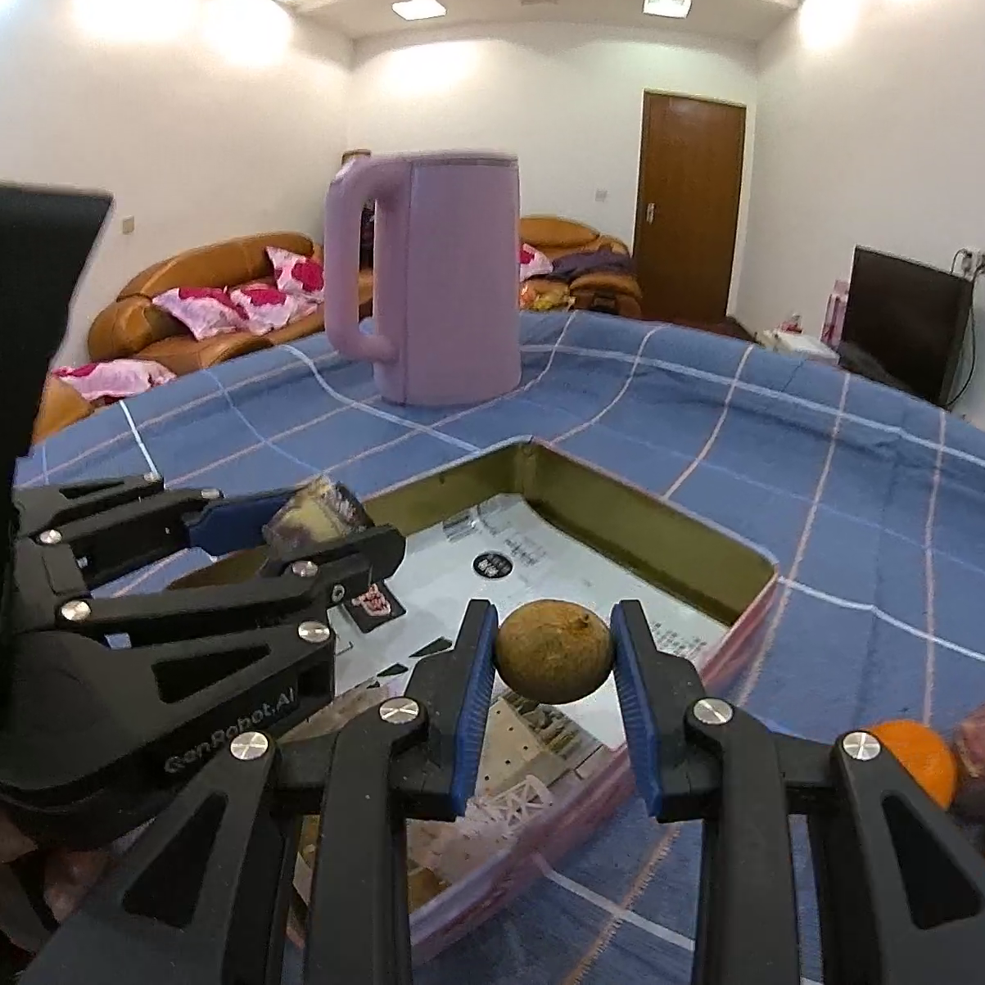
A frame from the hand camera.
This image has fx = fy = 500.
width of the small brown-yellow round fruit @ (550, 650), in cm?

2.6 cm

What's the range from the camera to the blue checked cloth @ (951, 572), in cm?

23.8 cm

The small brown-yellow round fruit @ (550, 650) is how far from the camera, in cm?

10.2 cm

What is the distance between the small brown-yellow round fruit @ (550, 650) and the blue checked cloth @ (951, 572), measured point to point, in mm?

288 mm

